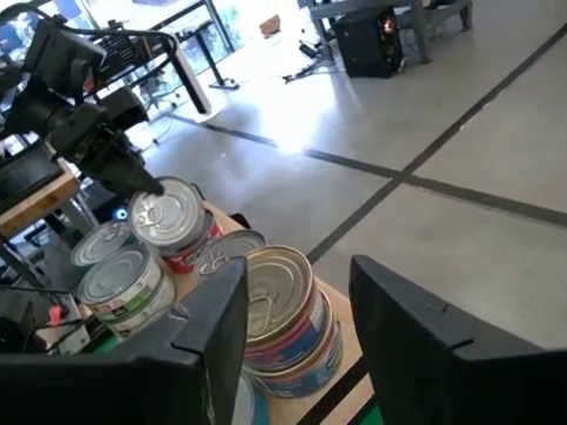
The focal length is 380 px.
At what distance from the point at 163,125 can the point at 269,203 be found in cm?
283.5

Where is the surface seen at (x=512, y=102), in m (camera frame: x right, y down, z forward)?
(1.314, -0.636, 2.241)

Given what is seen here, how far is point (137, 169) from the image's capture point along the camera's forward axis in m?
0.440

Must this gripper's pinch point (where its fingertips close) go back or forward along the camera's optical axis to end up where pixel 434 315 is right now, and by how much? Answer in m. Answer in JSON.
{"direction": "back", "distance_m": 0.038}

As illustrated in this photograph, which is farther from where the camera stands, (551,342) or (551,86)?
(551,86)

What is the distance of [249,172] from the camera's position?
2.887 m

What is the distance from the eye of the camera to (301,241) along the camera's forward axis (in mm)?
2036

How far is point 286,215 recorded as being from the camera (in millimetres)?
2277

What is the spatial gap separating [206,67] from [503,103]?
3664 mm

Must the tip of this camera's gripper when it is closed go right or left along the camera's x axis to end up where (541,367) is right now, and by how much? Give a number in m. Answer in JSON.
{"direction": "right", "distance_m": 0.023}

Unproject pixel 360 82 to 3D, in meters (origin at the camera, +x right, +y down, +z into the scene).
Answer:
(0.671, -1.138, 3.371)

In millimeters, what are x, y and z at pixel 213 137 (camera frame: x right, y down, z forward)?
(-693, -736, 3760)

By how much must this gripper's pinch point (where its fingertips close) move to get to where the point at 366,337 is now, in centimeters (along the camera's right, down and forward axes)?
(1.3, 1.2, -1.5)

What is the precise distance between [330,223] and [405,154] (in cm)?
65.6

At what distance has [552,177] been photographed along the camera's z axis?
1696 millimetres

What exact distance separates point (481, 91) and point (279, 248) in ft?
8.603

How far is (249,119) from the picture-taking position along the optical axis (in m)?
3.747

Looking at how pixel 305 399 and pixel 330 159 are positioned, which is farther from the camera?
pixel 330 159

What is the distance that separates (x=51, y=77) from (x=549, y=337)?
1.435 m

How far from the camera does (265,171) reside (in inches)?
110.63

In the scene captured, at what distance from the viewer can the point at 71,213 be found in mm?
1592

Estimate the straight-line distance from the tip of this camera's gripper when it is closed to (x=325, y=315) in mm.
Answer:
182

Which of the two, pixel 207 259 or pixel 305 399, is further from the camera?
pixel 207 259

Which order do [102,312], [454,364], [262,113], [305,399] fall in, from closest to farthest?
[454,364] → [305,399] → [102,312] → [262,113]

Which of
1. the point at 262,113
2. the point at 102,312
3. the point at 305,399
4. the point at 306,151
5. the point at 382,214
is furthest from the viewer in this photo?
the point at 262,113

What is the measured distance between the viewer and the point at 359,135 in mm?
2674

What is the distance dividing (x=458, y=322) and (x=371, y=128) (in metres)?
2.738
